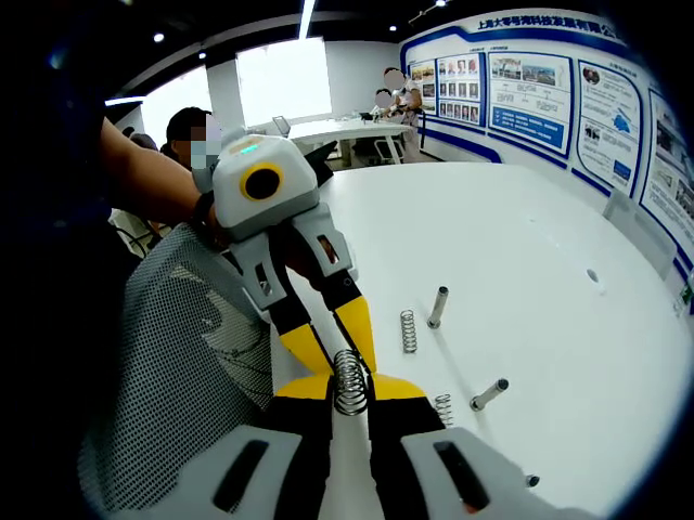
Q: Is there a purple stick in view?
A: no
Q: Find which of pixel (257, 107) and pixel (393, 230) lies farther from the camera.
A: Pixel (257, 107) sits farther back.
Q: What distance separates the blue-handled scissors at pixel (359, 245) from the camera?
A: The camera can't see the blue-handled scissors from here.
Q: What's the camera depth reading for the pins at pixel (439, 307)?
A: 23 centimetres.
